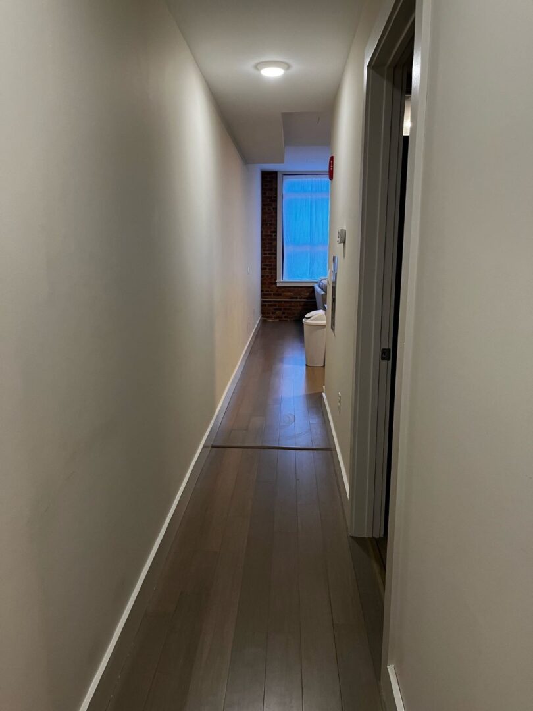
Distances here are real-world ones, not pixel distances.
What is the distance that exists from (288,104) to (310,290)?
615cm

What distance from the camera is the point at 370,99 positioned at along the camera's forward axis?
7.42 feet

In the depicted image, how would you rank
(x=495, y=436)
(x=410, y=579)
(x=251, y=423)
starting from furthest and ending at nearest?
1. (x=251, y=423)
2. (x=410, y=579)
3. (x=495, y=436)

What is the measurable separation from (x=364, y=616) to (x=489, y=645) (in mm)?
1284

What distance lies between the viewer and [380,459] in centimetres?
250

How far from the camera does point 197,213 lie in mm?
3285

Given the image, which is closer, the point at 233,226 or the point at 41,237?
the point at 41,237

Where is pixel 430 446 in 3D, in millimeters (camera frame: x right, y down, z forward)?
(383, 212, 1240)

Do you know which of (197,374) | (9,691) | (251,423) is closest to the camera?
(9,691)

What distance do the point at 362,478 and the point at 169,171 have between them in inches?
67.7

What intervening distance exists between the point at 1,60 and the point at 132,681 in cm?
179

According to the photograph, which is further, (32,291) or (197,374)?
(197,374)

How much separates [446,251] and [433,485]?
0.52 meters

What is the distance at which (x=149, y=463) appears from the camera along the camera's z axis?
7.18 ft

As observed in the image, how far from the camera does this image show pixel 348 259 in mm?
2953

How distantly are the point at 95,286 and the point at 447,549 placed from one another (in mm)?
1168

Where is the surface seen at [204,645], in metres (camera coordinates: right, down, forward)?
(-0.22, 1.04, 1.89)

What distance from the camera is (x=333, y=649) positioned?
1885 mm

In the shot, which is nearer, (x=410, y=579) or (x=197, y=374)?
(x=410, y=579)

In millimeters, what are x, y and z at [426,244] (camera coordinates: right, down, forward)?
(388, -270, 1288)

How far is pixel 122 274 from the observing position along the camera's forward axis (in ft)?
5.94

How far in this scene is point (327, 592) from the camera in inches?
86.7

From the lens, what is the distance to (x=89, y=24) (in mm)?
1510
